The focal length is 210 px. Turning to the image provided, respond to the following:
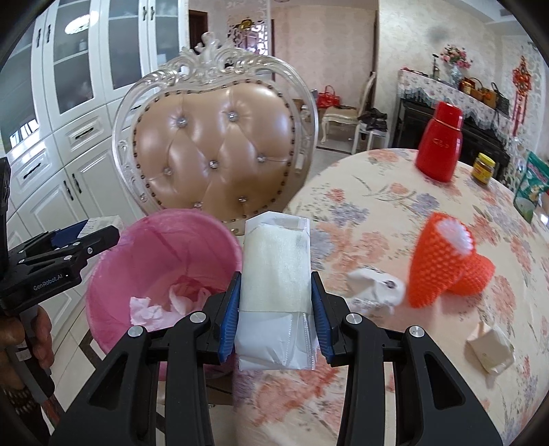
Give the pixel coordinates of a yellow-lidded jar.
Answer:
(484,168)

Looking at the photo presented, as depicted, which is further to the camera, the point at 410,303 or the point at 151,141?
the point at 151,141

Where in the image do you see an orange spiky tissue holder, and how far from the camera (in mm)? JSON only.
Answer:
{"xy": [443, 261], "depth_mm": 168}

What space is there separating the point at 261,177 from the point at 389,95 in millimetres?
2421

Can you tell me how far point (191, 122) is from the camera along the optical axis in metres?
0.43

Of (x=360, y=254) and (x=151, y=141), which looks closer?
(x=360, y=254)

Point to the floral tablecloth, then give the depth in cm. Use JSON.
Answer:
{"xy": [377, 213], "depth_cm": 37.2}

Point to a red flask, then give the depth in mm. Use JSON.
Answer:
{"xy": [441, 144], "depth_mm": 429}

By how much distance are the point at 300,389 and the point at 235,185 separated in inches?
18.82

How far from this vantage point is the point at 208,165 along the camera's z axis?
1.609ft

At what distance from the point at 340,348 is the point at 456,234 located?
0.18m

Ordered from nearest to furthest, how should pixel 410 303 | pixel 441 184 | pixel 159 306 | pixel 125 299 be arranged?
pixel 410 303 → pixel 125 299 → pixel 159 306 → pixel 441 184

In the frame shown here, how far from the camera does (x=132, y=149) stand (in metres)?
0.43

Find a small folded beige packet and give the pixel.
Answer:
(491, 350)

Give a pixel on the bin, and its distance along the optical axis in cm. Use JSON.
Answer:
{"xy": [113, 274], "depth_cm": 26.0}

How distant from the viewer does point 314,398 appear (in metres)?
0.16

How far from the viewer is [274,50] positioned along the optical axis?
299.6cm

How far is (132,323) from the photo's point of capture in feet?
0.90

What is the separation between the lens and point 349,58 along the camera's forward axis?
2652 millimetres

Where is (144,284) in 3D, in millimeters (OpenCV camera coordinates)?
(-248, 109, 335)

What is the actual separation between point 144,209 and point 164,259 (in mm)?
254

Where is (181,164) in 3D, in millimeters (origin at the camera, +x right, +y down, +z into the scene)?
(-236, -156, 475)

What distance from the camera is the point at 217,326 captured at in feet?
0.24
